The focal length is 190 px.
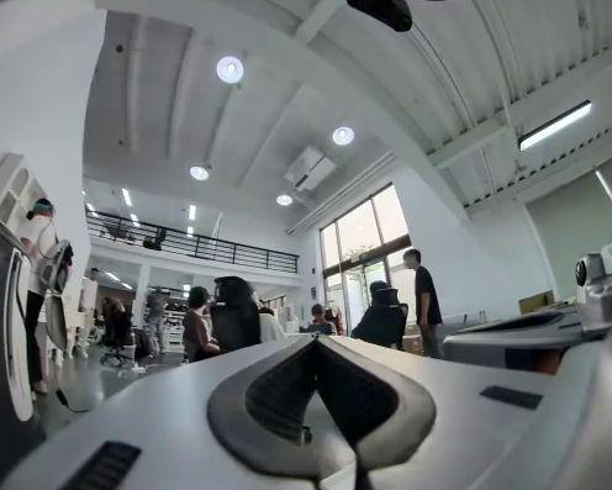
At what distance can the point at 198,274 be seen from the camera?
546.5cm

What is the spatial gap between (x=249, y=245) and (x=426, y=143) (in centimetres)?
638.3

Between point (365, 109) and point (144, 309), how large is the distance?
6.39m

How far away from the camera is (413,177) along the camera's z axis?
4.10 m

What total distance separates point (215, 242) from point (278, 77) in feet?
17.73

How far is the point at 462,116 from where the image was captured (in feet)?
4.52

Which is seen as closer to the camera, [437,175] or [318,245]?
[437,175]

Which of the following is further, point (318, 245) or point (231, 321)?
point (318, 245)

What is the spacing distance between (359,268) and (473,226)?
3329 millimetres

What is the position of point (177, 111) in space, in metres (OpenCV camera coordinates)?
(-3.697, -3.782, 4.056)

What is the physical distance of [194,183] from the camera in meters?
5.97

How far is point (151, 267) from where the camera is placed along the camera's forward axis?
4574mm

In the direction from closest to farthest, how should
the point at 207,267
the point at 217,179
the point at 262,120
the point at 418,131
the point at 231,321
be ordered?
the point at 231,321, the point at 418,131, the point at 262,120, the point at 207,267, the point at 217,179

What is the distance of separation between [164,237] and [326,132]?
6.01 m

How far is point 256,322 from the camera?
104.9cm

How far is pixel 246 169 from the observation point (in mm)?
6316

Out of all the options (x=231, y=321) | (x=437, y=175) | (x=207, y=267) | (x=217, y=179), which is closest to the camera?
(x=231, y=321)

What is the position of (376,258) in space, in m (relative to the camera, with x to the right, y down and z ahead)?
(1.990, 0.383, 5.006)

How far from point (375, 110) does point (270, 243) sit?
6494mm

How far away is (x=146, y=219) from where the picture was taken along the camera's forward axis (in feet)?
20.17

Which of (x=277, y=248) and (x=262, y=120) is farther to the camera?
(x=277, y=248)

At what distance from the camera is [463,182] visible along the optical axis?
2311mm

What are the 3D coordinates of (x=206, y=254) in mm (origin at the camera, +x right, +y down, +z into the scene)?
(-3388, 334, 5967)
